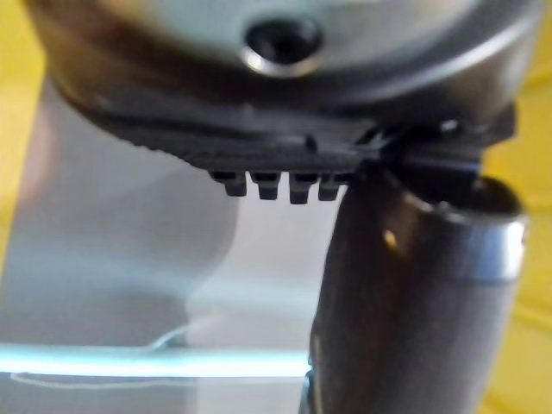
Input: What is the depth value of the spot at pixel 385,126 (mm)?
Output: 53 mm.
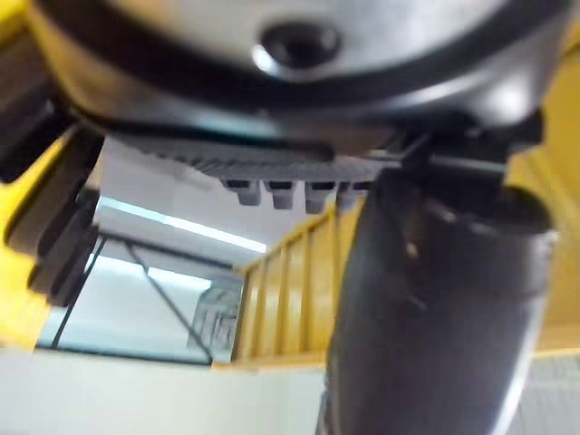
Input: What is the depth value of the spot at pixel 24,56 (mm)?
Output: 86 mm.
